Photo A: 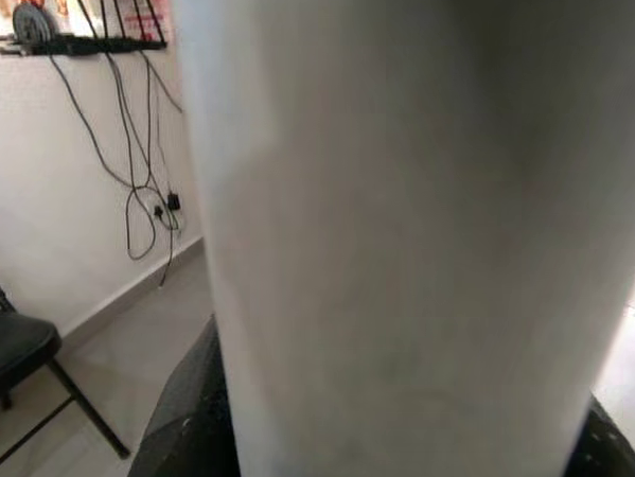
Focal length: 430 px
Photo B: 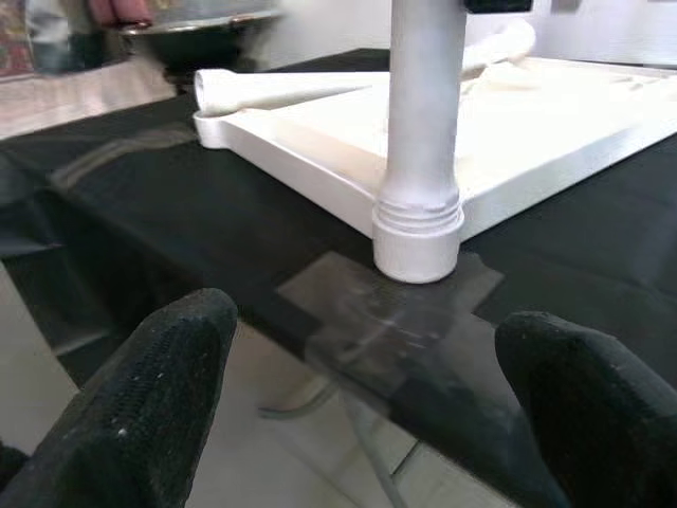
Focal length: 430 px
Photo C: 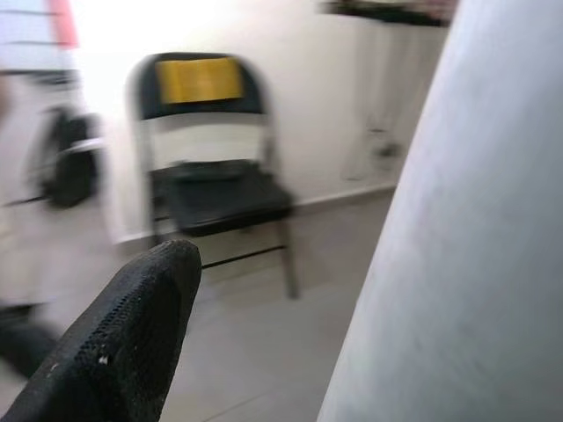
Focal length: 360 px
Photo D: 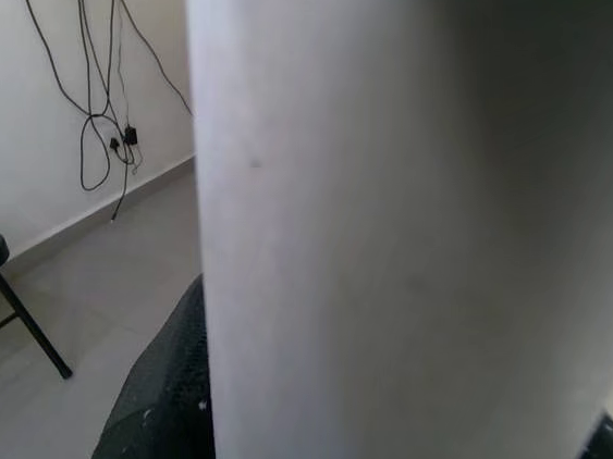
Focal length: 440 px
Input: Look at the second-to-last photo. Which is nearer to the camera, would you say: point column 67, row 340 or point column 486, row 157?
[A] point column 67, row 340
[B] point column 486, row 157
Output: [A] point column 67, row 340
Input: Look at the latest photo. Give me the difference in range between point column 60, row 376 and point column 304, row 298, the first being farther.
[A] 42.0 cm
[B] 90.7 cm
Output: [B] 90.7 cm
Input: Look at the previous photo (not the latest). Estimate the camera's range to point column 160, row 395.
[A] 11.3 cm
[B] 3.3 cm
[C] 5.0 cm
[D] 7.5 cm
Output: [D] 7.5 cm
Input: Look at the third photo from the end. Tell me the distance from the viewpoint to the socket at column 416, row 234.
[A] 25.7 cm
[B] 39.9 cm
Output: [A] 25.7 cm
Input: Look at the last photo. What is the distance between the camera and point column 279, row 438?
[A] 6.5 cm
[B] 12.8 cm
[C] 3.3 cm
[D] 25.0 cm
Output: [A] 6.5 cm
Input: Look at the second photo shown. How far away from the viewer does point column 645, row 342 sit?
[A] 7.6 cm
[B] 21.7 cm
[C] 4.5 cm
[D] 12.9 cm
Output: [B] 21.7 cm
